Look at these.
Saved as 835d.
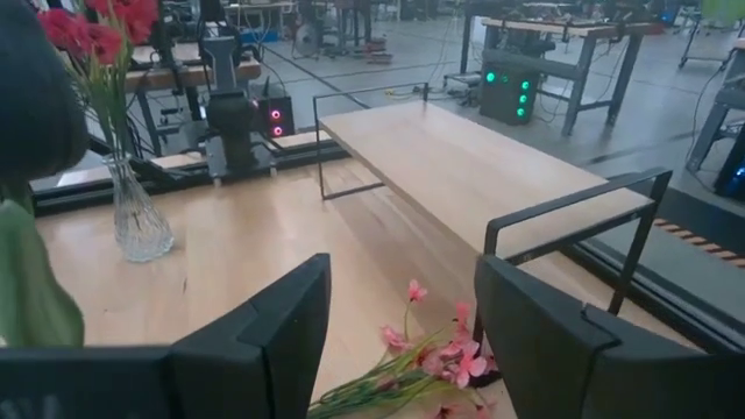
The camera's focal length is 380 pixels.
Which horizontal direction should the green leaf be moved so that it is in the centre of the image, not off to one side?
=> right
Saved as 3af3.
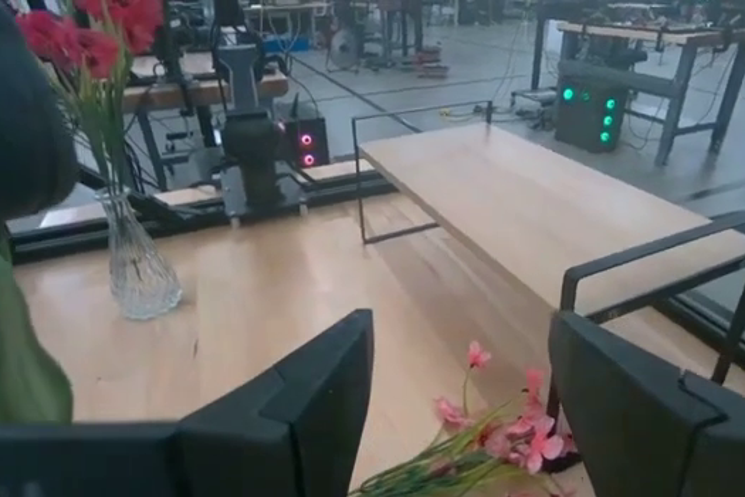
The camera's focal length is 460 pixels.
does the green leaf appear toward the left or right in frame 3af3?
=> left
